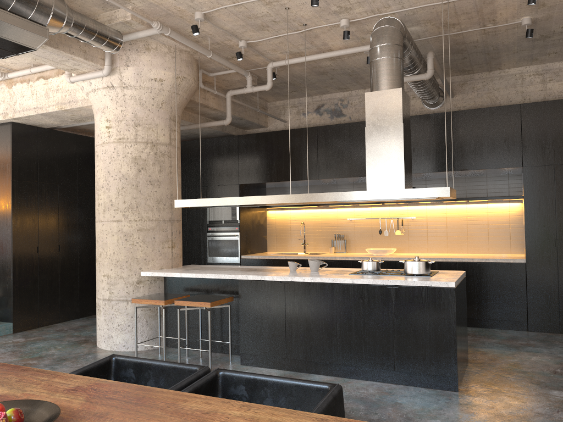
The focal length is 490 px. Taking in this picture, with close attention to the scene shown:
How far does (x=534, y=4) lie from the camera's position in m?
4.73

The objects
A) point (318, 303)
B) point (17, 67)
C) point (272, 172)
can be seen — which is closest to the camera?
point (318, 303)

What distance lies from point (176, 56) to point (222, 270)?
8.75 ft

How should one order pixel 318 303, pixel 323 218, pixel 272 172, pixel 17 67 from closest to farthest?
1. pixel 318 303
2. pixel 17 67
3. pixel 272 172
4. pixel 323 218

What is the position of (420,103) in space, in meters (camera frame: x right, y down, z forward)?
(2.30, -1.79, 8.06)

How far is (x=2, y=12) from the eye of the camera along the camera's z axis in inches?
151

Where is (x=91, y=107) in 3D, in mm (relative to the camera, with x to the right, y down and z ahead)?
(-2431, -1327, 6241)

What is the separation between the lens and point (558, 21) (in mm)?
5714

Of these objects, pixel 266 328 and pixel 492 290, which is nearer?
pixel 266 328

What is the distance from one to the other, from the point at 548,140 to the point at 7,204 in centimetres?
748

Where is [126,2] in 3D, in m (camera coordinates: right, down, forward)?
(-1.60, -2.15, 5.02)

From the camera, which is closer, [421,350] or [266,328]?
[421,350]

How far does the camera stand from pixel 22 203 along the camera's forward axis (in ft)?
23.2

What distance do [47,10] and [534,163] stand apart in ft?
19.3

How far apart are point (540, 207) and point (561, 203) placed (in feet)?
0.82

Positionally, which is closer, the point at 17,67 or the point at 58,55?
the point at 58,55

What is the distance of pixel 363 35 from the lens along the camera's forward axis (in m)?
6.04

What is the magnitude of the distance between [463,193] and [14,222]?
266 inches

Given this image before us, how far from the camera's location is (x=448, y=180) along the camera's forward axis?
7.84 m

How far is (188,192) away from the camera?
8811mm

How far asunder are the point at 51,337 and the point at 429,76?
5.95 metres

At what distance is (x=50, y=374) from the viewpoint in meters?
2.43

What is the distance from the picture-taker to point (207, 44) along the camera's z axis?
625cm
